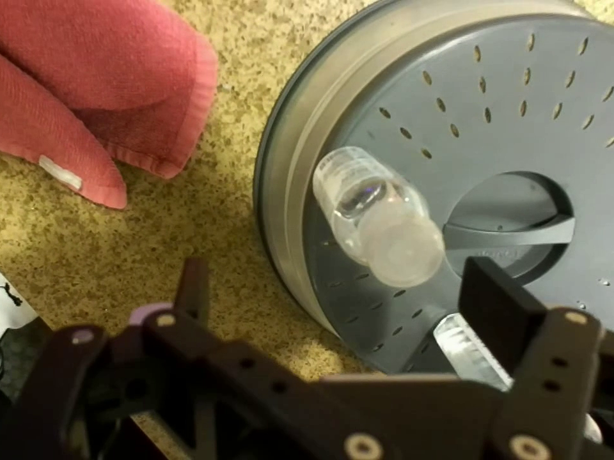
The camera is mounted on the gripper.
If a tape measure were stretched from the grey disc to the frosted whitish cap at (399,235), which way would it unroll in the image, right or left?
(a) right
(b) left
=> b
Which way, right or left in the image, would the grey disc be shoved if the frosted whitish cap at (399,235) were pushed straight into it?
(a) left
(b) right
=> b
